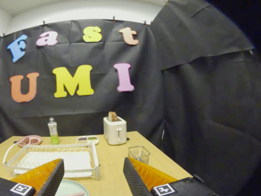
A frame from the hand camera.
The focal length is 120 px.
Compared with the upright bottle at x=52, y=131, the spot at x=79, y=116 is farther from the lens by 29.0 cm.
The camera sees the cream toaster at x=115, y=130 at a depth of 71.9 cm.
From the lens, the pink dish at x=32, y=140 is about 60.9 cm away.
The straight-line distance between the pink dish at x=32, y=140 and the cream toaster at x=115, y=130 is 63.7 cm.
Along the viewing axis, the spot at x=105, y=92 lies beyond the spot at x=60, y=187 by 77.4 cm.
The distance between the lens and the spot at x=90, y=194 is 25.1 cm.
